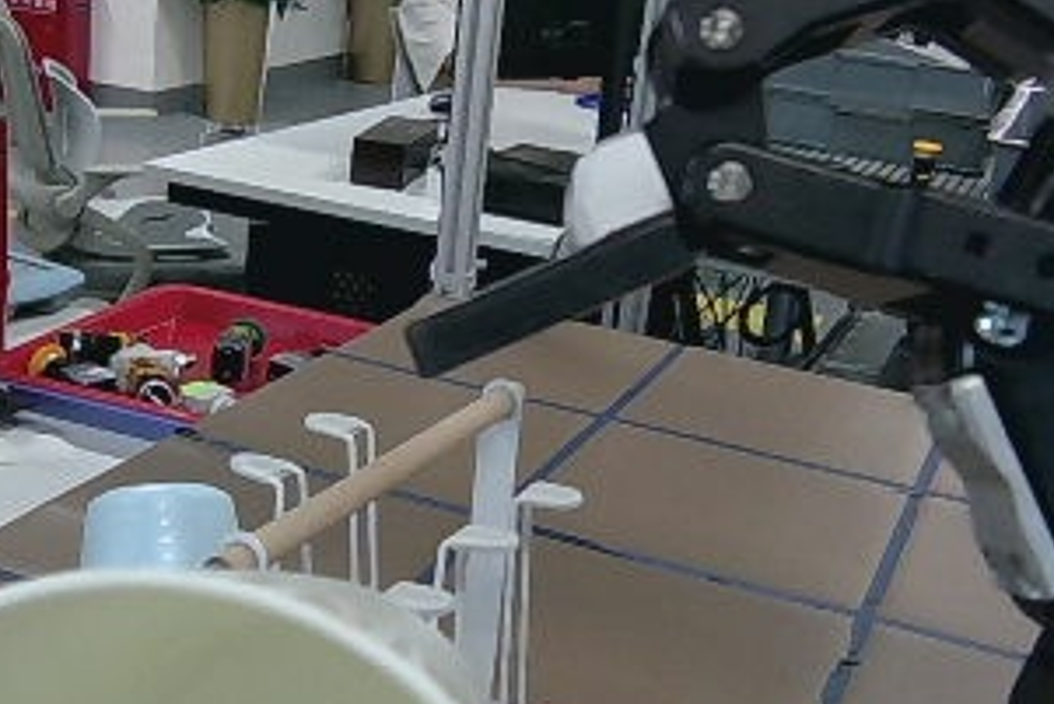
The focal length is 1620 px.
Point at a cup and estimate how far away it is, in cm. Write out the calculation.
Location: (169, 523)
Edge pixels: (85, 525), (236, 525)
Span in the image = 236 − 85 = 151 px
Real span ≈ 5.8 cm
Depth = focal length × real span ÷ span in the image = 1620 × 5.8 ÷ 151 = 62.2 cm
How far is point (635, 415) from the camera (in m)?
1.264
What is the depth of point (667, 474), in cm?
115.1
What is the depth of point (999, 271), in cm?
19.5
